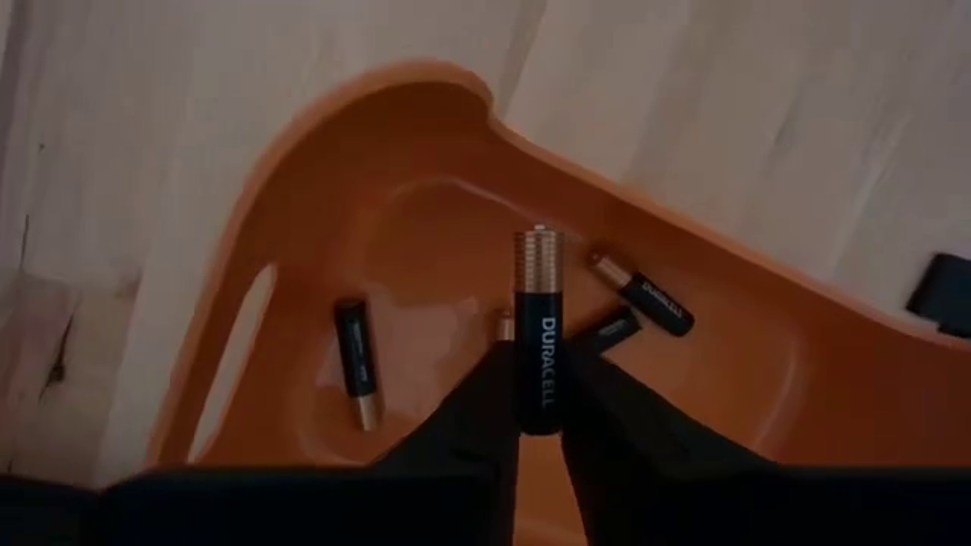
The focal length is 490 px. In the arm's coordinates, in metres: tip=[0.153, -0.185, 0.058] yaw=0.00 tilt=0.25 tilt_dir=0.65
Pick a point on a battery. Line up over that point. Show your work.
Battery: pixel (537, 326)
Going straight down, the gripper lands at: (484, 299)
Gap right in the image ≈ -0.005 m (measured in the arm's xy plane; from this camera angle, the point appears right of the landing spot)
Gap up in the image ≈ 0.014 m (measured in the arm's xy plane; from this camera angle, the point appears below the landing spot)
Image right, in the arm's axes = (cos(yaw), sin(yaw)) = (cos(0.00), sin(0.00)) = (1.000, 0.000)
Image up, in the arm's axes = (-sin(yaw), cos(yaw)) = (0.000, 1.000)
Move = gap right · image right + gap up · image up = -0.005 · (1.000, 0.000) + 0.014 · (0.000, 1.000) = (-0.005, 0.014) m
Target = tip + move = (0.153, -0.185) + (-0.005, 0.014) = (0.148, -0.171) m
Length of the move = √((-0.005)² + 0.014²) = 0.015 m
Lined up before the move (within 0.02 m)? 0.015 < 0.02, so yes
